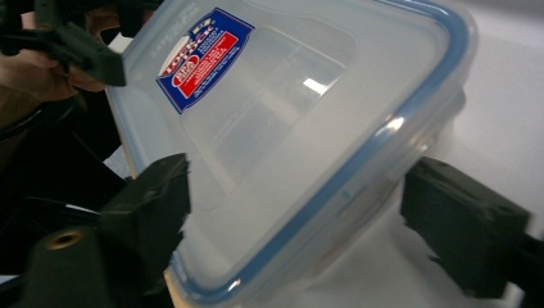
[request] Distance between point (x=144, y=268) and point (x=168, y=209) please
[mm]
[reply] about 16 millimeters
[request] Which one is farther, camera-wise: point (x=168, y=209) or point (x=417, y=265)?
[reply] point (x=417, y=265)
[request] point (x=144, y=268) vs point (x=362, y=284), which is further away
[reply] point (x=362, y=284)
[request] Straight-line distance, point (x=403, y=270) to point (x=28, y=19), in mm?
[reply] about 263 millimeters
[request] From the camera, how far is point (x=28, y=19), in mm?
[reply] about 181 millimeters
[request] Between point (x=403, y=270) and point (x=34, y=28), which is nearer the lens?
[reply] point (x=403, y=270)
